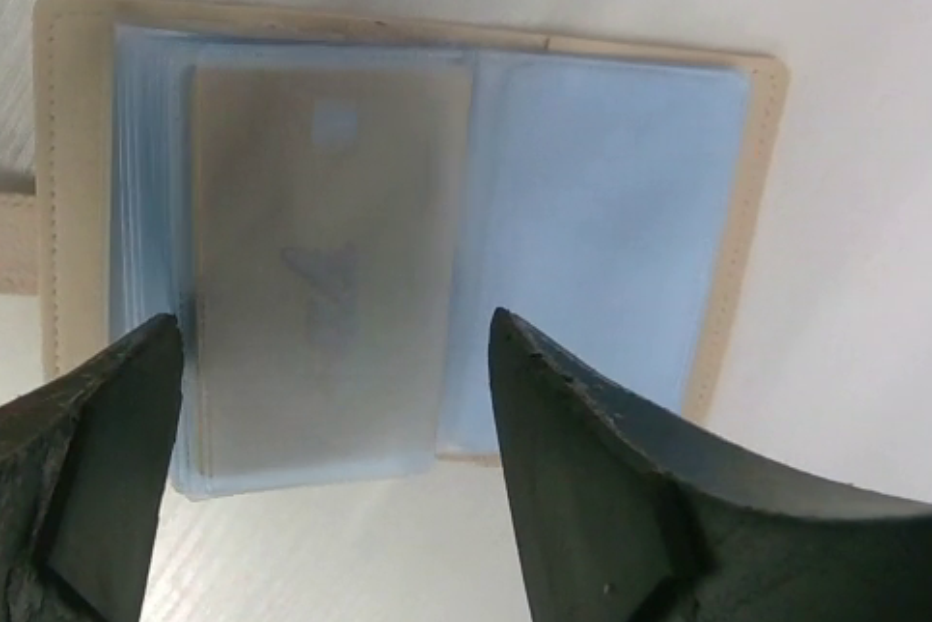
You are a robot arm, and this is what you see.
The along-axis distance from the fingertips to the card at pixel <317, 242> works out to 0.6 inches.
